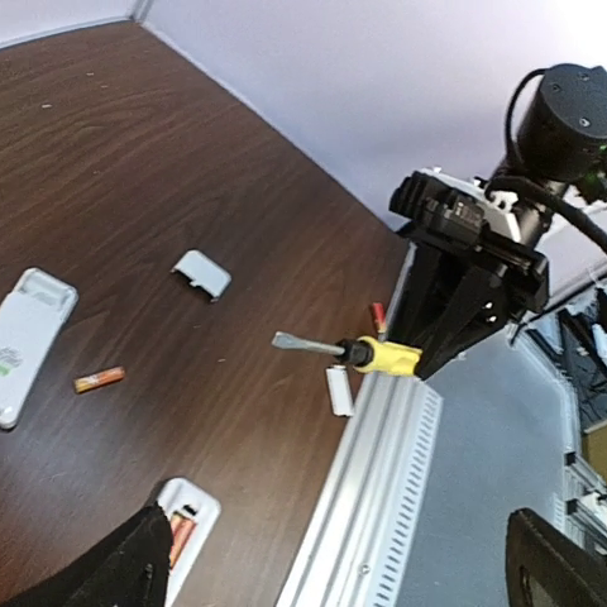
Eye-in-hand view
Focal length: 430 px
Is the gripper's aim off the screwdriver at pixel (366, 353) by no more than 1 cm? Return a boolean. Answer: false
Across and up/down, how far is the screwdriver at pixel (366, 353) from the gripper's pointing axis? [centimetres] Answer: 1.4 cm to the right, then 2.3 cm down
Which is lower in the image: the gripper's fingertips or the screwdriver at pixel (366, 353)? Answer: the gripper's fingertips
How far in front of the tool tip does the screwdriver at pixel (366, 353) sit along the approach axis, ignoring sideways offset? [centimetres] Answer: ~13.2 cm
